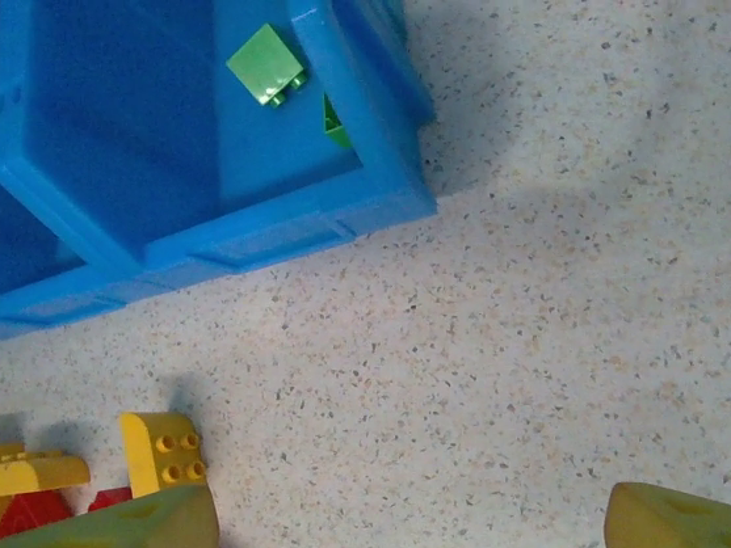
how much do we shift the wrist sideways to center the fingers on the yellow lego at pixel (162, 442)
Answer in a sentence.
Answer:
To line the gripper up with the yellow lego at pixel (162, 442), it needs to move 12.5 centimeters left.
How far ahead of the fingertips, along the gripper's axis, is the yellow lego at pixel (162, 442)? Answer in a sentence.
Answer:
Moving straight along its axis, the tool tip reaches the level of the yellow lego at pixel (162, 442) after 13.9 centimeters.
